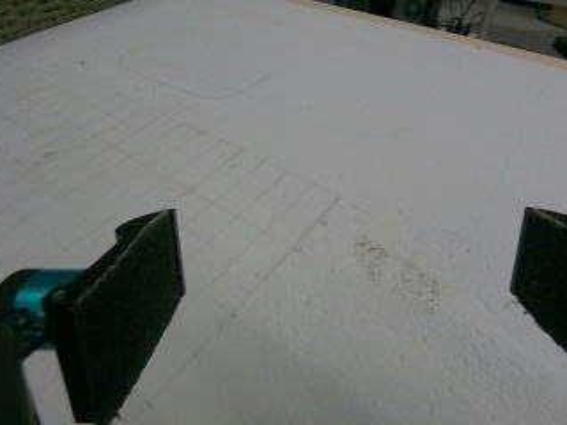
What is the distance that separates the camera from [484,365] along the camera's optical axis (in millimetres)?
156

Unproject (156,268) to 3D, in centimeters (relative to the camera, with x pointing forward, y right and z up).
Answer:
(8.9, -2.8, -1.3)

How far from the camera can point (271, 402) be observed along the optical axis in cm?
15.0

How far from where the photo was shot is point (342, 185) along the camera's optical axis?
9.29 inches

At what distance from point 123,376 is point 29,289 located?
2.4cm

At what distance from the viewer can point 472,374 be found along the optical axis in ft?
0.503

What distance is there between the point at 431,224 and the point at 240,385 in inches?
5.15

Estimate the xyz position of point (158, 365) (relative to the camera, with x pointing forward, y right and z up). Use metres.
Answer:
(0.163, -0.052, -0.064)

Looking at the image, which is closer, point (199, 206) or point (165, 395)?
point (165, 395)

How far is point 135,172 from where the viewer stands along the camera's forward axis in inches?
9.93

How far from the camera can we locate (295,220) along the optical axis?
0.217m

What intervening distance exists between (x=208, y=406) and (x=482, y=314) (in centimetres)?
12.6

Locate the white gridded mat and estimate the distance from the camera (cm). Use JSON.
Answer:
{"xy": [390, 133], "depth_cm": 27.2}

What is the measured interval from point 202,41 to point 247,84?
10.5 cm

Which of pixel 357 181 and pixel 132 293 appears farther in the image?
pixel 357 181

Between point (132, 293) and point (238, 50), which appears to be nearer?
point (132, 293)

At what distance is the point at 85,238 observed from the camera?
214mm

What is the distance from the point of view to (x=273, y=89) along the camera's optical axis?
0.321 meters
